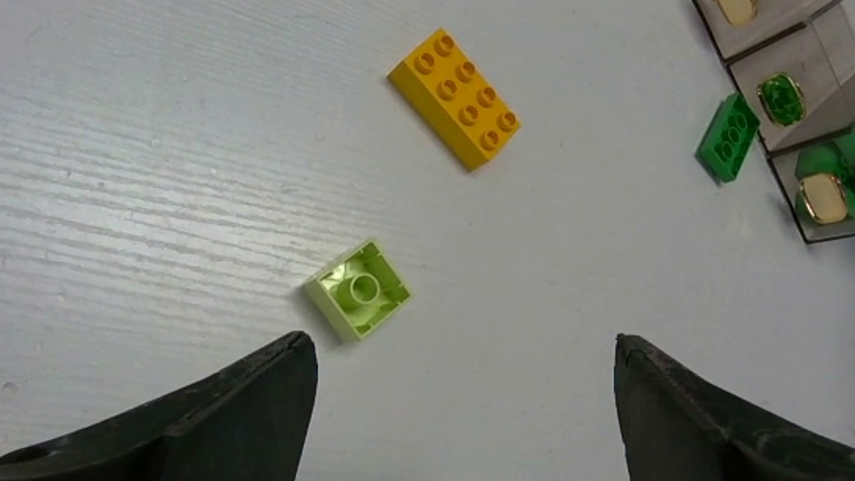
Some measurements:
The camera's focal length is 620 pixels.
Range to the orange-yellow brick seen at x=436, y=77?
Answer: I'd say 12 in.
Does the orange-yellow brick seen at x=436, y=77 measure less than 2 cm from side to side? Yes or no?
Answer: no
